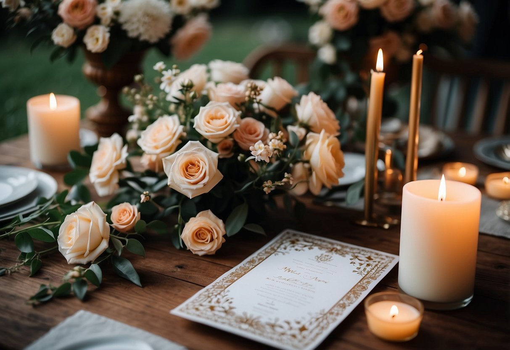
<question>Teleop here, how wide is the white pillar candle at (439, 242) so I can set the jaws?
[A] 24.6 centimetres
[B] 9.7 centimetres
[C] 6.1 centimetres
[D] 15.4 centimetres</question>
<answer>[B]</answer>
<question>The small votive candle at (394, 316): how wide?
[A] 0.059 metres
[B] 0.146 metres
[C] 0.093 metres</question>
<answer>[A]</answer>
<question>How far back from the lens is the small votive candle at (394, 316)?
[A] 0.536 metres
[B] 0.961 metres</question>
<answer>[B]</answer>
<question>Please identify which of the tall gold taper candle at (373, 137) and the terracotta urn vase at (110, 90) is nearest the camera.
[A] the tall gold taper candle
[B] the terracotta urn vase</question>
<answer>[A]</answer>
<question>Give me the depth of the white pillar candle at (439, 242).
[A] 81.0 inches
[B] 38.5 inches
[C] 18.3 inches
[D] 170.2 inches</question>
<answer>[B]</answer>
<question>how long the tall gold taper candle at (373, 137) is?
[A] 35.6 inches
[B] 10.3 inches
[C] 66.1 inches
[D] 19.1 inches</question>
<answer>[B]</answer>
